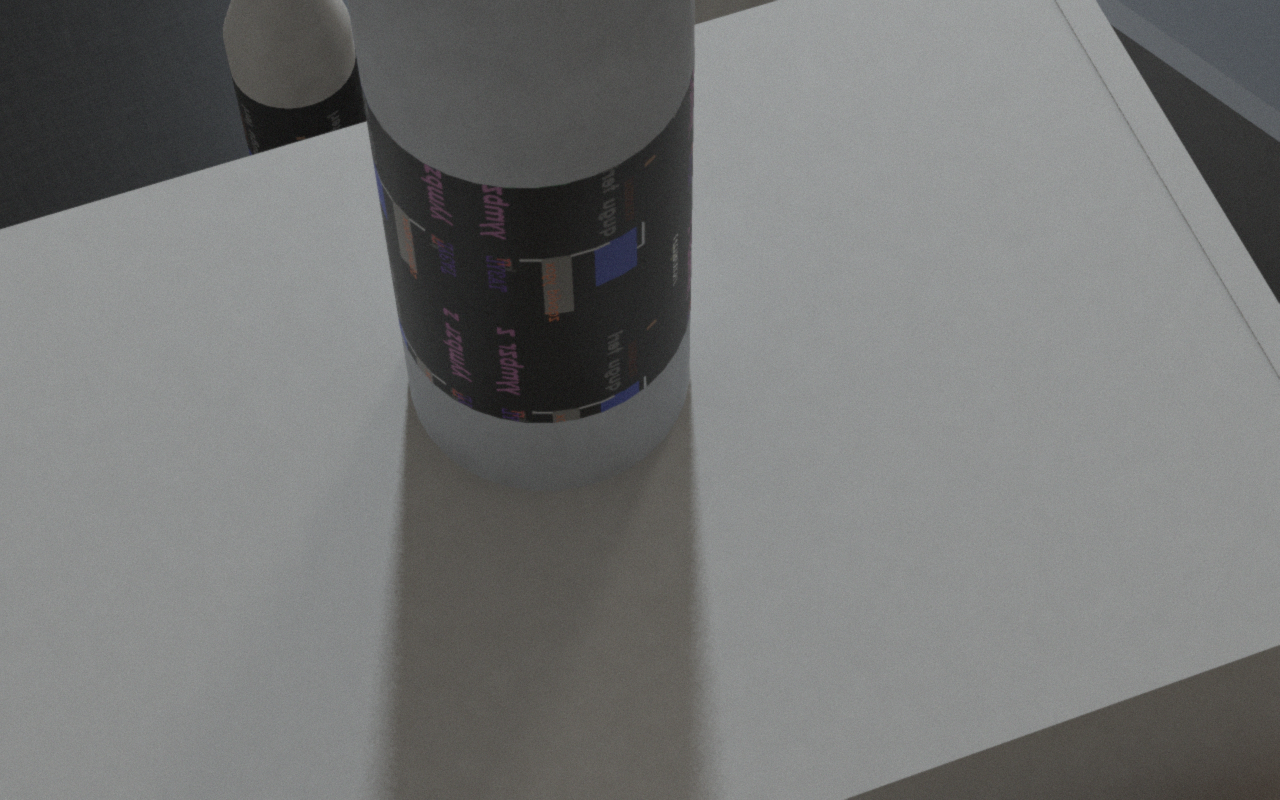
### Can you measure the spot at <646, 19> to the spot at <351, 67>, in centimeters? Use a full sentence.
The actual distance between the spot at <646, 19> and the spot at <351, 67> is close to 62.5 cm.

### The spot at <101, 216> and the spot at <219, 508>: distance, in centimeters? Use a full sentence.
The actual distance between the spot at <101, 216> and the spot at <219, 508> is close to 11.9 cm.

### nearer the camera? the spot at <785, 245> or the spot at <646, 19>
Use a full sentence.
When the spot at <785, 245> and the spot at <646, 19> are compared by distance to the camera, the closer is the spot at <646, 19>.

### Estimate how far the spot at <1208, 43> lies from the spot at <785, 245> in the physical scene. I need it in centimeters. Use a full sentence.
The estimated distance from the spot at <1208, 43> to the spot at <785, 245> is 61.6 cm.

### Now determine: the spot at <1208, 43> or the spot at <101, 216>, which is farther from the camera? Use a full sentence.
Comparing the spot at <1208, 43> with the spot at <101, 216>, the object at greater depth is the spot at <1208, 43>.

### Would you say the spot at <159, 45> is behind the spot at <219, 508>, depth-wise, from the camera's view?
yes

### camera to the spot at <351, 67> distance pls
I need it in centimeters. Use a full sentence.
The camera is separated from the spot at <351, 67> by 122.2 cm.

